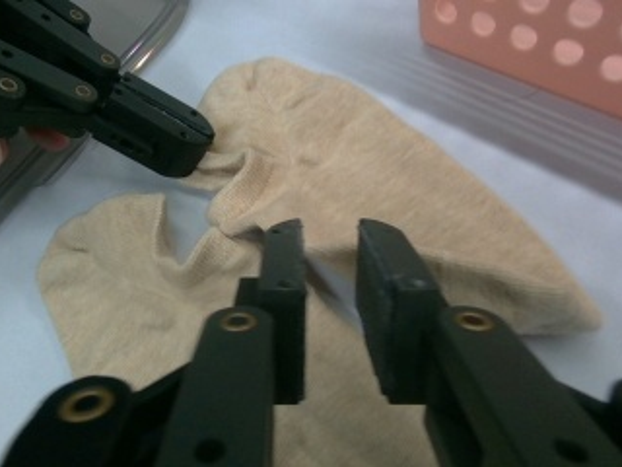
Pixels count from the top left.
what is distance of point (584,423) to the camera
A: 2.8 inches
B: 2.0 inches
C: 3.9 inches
B: 2.0 inches
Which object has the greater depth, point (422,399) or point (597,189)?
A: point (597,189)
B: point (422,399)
A: point (597,189)
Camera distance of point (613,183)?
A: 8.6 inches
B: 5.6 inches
B: 5.6 inches
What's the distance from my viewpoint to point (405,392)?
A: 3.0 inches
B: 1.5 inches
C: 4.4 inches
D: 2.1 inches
A: 3.0 inches
